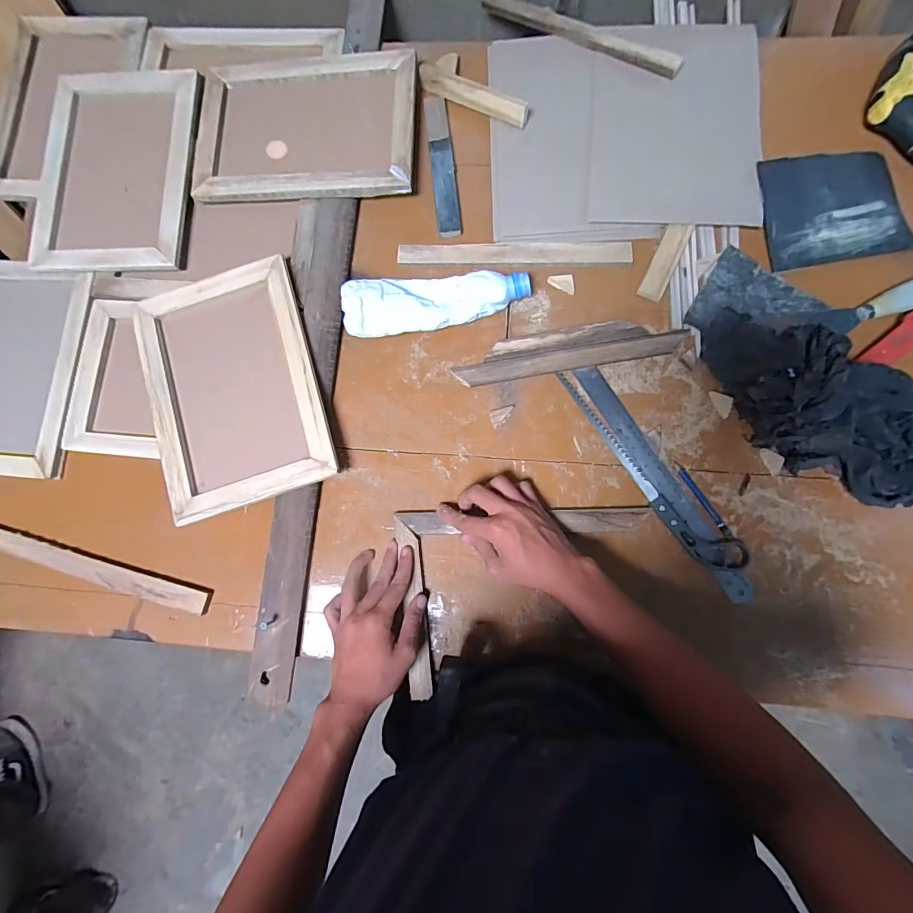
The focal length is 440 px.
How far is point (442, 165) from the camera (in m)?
0.579
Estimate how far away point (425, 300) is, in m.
0.509
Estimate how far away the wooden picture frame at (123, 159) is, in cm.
59.6
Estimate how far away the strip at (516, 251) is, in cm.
55.8
